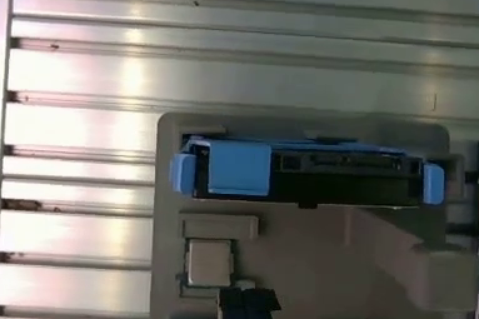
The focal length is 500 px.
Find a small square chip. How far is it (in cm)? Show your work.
Location: (209, 262)
Endpoints: (208, 288), (210, 241)
Size in the image = sqrt((210 - 208)**2 + (288 - 241)**2) = 47 px
True size ~ 3.3 cm
Depth = focal length * true size / size in the image = 500 * 3.3 / 47 = 35.1 cm
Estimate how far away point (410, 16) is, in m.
0.38
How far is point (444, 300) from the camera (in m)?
0.23
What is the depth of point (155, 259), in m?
0.36
